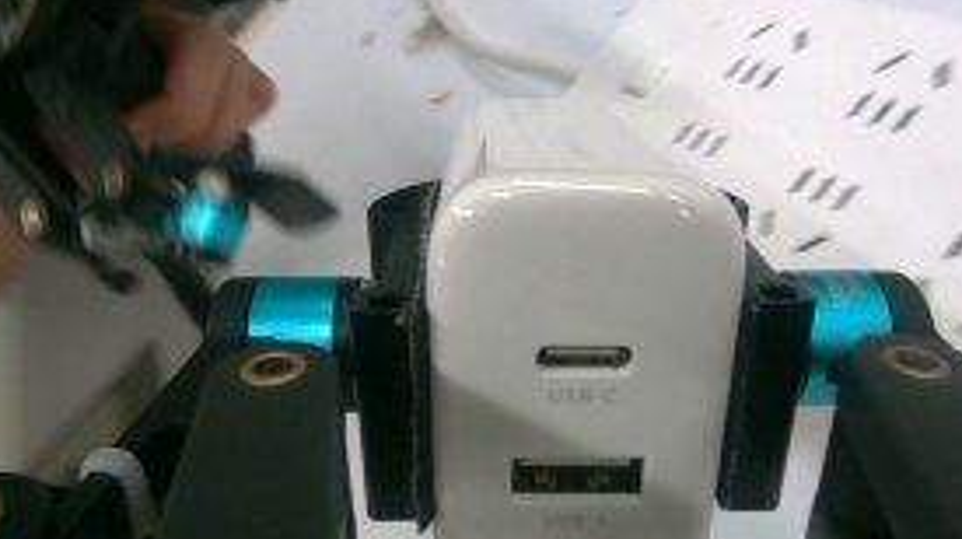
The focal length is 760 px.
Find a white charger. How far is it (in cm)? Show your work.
Position in the image: (585, 243)
Edges: (432, 362), (729, 362)
Apparent span = 729 - 432 = 297 px
Real span ~ 3.4 cm
Depth = focal length * real span / apparent span = 760 * 3.4 / 297 = 8.7 cm
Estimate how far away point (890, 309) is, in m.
0.092
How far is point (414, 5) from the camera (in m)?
0.417
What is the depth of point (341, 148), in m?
0.391
